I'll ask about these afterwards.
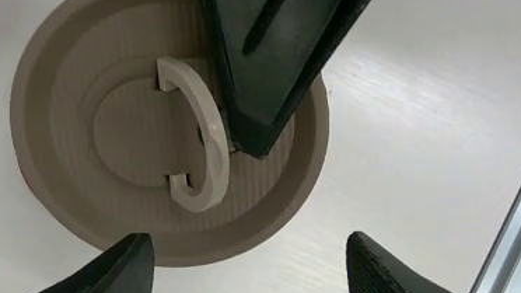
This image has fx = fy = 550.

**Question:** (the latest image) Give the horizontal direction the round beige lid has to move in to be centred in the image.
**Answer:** right

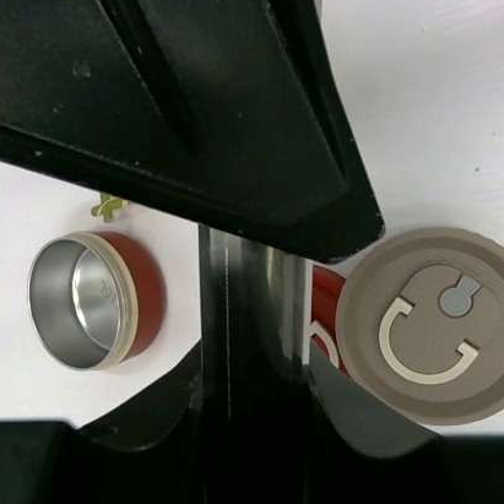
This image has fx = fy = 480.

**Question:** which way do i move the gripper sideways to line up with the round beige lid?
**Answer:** right

